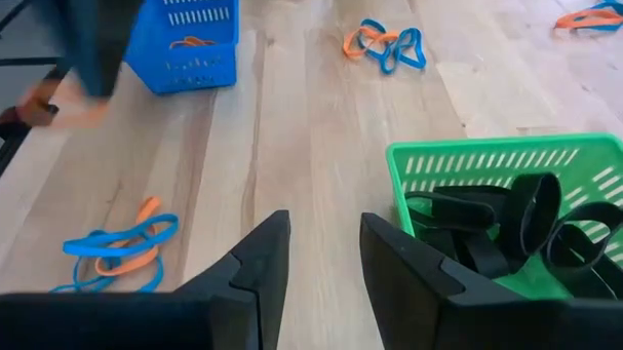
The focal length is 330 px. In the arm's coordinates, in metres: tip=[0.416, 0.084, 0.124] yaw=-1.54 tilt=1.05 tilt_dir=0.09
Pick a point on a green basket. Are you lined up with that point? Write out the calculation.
Green basket: at (580, 156)
Going straight down, the gripper lands at: (335, 324)
Gap right in the image ≈ 0.174 m
Gap up in the image ≈ 0.092 m
Image right, in the arm's axes = (cos(yaw), sin(yaw)) = (cos(-1.54), sin(-1.54)) = (0.031, -1.000)
Image up, in the arm's axes = (-sin(yaw), cos(yaw)) = (1.000, 0.031)
Move = gap right * image right + gap up * image up = 0.174 * (0.031, -1.000) + 0.092 * (1.000, 0.031) = (0.097, -0.171) m
Goal = tip + move = (0.416, 0.084) + (0.097, -0.171) = (0.513, -0.087) m
Distance to move = sqrt(0.097^2 + (-0.171)^2) = 0.197 m
Lined up (within 0.02 m)? 0.197 >= 0.02, so no
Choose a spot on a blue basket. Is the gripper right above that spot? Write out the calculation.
Blue basket: at (190, 6)
Going straight down, the gripper lands at: (335, 324)
Gap right in the image ≈ -0.151 m
Gap up in the image ≈ 0.356 m
Image right, in the arm's axes = (cos(yaw), sin(yaw)) = (cos(-1.54), sin(-1.54)) = (0.031, -1.000)
Image up, in the arm's axes = (-sin(yaw), cos(yaw)) = (1.000, 0.031)
Move = gap right * image right + gap up * image up = -0.151 * (0.031, -1.000) + 0.356 * (1.000, 0.031) = (0.351, 0.162) m
Goal = tip + move = (0.416, 0.084) + (0.351, 0.162) = (0.767, 0.246) m
Distance to move = sqrt(0.351^2 + 0.162^2) = 0.387 m
Lined up (within 0.02 m)? 0.387 >= 0.02, so no
